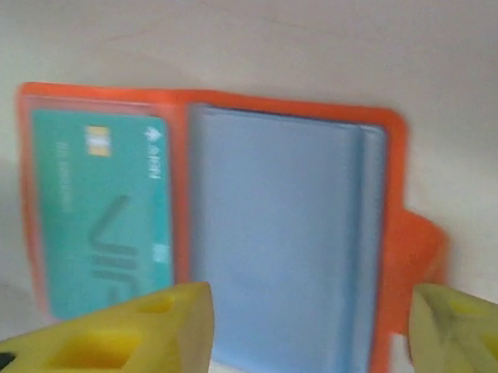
[request] Which way must the card holder near [391, 198] move, left or right in the image, to line up with the gripper?
A: right
B: left
[reply] B
[request] The card holder near [391, 198] is where the teal card has to end up. Which way does it move, left or right?
A: left
B: right
[reply] B
